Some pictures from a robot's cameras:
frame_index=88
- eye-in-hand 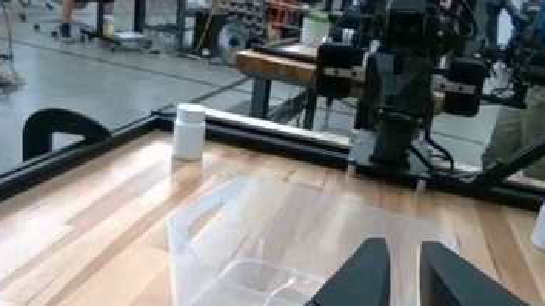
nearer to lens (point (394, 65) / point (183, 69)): point (394, 65)
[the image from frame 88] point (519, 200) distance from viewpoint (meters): 0.709
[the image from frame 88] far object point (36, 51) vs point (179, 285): point (36, 51)
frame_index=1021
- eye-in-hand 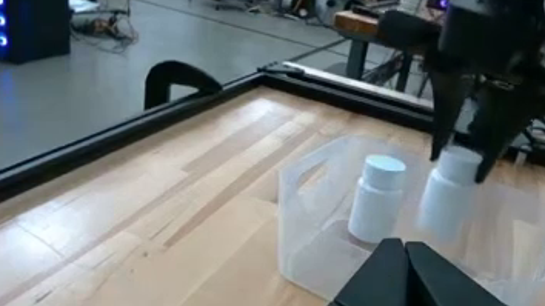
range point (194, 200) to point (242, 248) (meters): 0.084
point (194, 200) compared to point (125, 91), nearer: point (194, 200)
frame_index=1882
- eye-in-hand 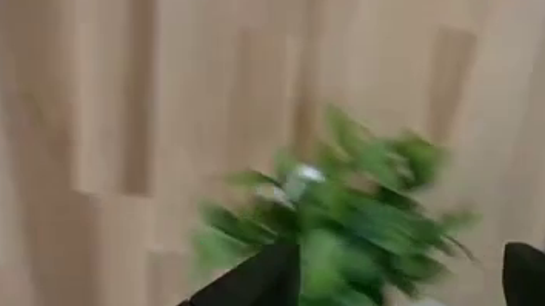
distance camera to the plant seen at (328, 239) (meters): 0.220
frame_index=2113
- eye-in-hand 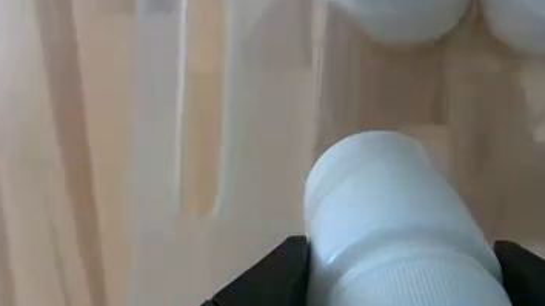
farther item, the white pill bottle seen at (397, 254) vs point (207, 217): point (207, 217)
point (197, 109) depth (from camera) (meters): 0.189
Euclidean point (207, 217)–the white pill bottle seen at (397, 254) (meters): 0.118
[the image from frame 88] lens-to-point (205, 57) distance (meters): 5.427
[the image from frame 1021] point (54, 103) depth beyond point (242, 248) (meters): 2.549
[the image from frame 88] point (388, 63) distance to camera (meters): 0.546
